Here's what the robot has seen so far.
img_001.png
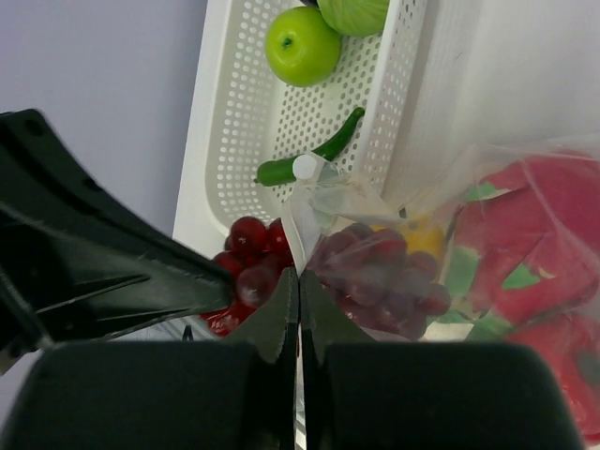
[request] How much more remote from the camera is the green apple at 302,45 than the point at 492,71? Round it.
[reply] around 6 cm
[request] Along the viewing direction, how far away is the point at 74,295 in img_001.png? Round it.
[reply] around 16 cm
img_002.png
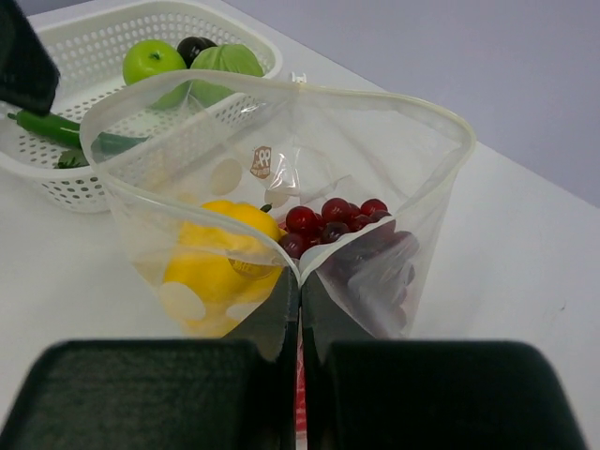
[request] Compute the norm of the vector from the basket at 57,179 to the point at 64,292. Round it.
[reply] around 10 cm
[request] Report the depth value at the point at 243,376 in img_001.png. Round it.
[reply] around 3 cm
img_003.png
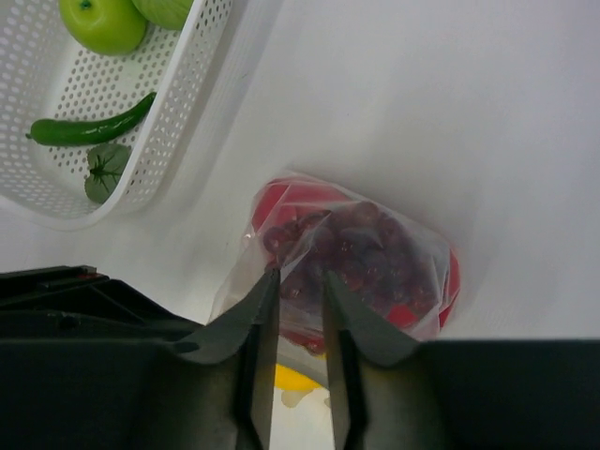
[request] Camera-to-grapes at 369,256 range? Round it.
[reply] around 23 cm
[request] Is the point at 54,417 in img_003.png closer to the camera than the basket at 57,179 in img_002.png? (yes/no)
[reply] yes
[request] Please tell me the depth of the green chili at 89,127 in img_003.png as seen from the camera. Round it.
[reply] around 42 cm
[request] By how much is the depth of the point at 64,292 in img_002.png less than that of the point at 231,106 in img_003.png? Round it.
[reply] 7 cm
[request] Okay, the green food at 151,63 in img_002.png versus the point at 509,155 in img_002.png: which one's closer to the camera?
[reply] the green food at 151,63 in img_002.png
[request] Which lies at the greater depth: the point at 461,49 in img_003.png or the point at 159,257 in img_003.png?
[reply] the point at 159,257 in img_003.png
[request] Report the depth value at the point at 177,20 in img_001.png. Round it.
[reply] around 64 cm
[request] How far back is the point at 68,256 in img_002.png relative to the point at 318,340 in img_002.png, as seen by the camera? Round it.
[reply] around 28 cm
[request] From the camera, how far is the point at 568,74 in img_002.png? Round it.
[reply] around 47 cm
